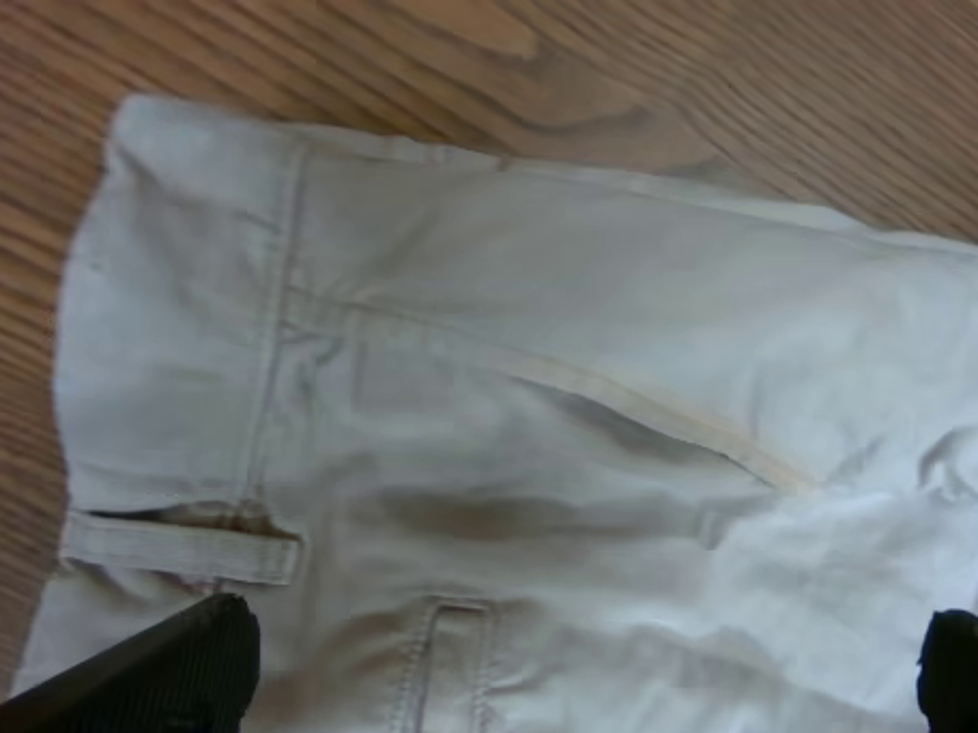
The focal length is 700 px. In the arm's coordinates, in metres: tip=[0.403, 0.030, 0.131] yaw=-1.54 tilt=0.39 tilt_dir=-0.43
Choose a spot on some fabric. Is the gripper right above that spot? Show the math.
Fabric: pixel (594, 437)
Where the gripper would land: (516, 451)
Error right in the picture ≈ 0.025 m
Error up in the picture ≈ 0.004 m
Picture right, in the arm's axes = (cos(yaw), sin(yaw)) = (cos(-1.54), sin(-1.54)) = (0.031, -1.000)
Picture up, in the arm's axes = (-sin(yaw), cos(yaw)) = (1.000, 0.031)
Move = error right * picture right + error up * picture up = 0.025 * (0.031, -1.000) + 0.004 * (1.000, 0.031) = (0.005, -0.025) m
New position = tip + move = (0.403, 0.030) + (0.005, -0.025) = (0.408, 0.005) m
Length of the move = sqrt(0.005^2 + (-0.025)^2) = 0.025 m
Lined up (within 0.02 m)? 0.025 >= 0.02, so no
